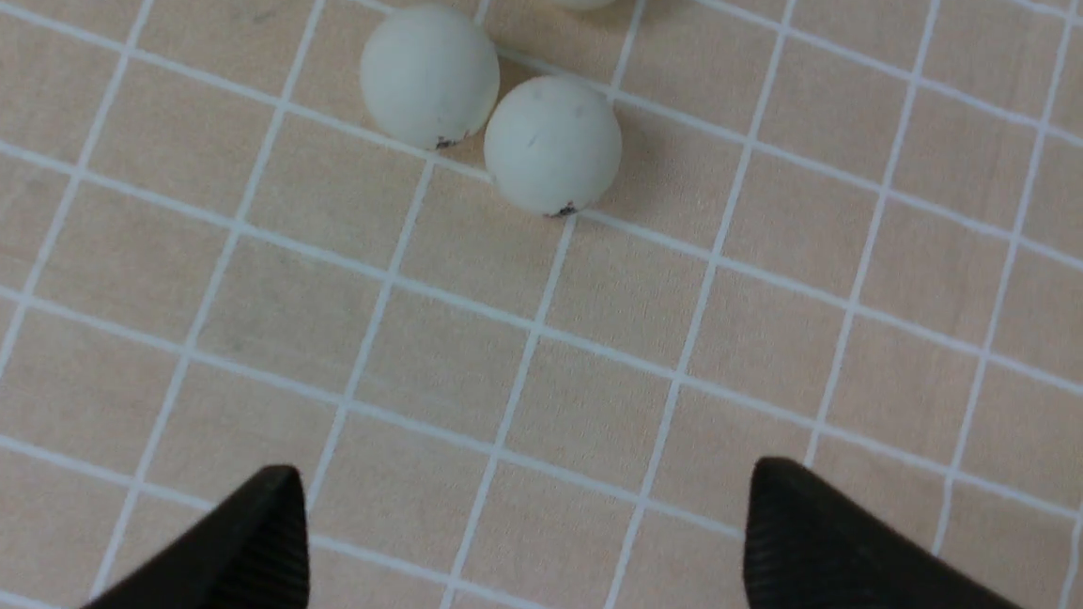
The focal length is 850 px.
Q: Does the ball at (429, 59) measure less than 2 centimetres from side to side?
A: nope
